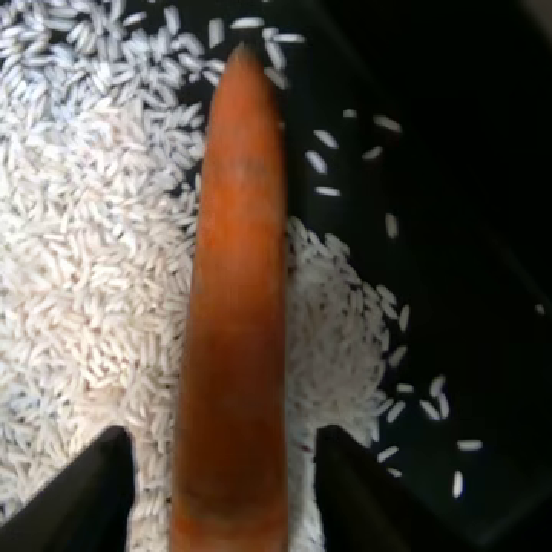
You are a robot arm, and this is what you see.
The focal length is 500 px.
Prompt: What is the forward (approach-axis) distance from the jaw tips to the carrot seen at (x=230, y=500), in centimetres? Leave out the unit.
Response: 0.6

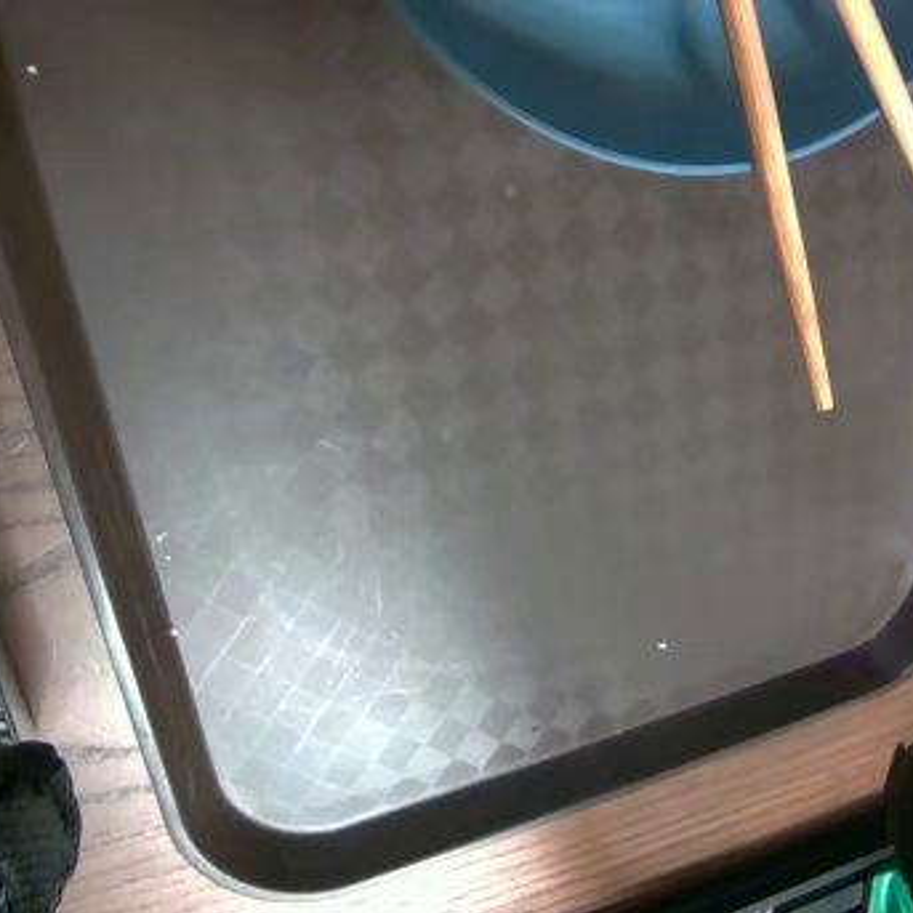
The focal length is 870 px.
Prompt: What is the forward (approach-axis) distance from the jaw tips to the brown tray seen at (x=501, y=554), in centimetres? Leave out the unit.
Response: 16.3

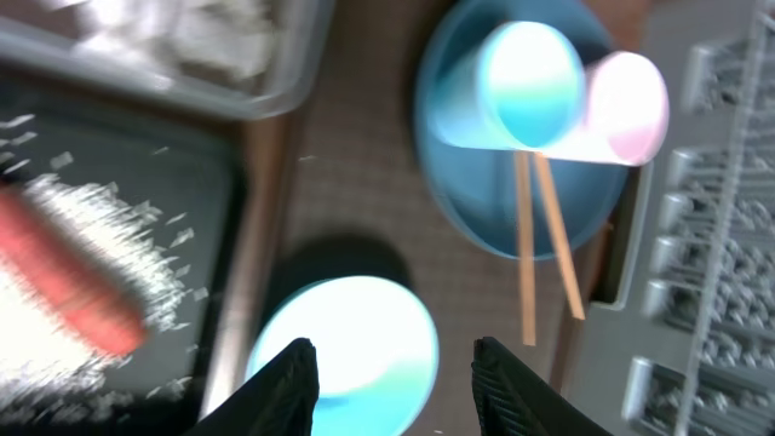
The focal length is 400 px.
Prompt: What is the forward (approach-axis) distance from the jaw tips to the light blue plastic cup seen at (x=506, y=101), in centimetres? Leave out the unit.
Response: 21.6

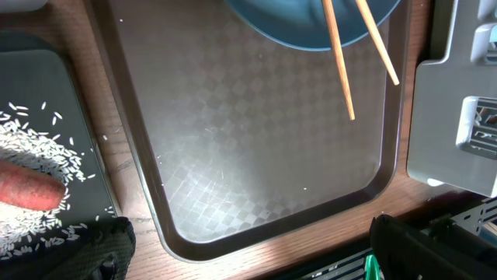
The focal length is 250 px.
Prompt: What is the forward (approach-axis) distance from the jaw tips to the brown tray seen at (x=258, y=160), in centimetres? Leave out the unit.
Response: 16.4

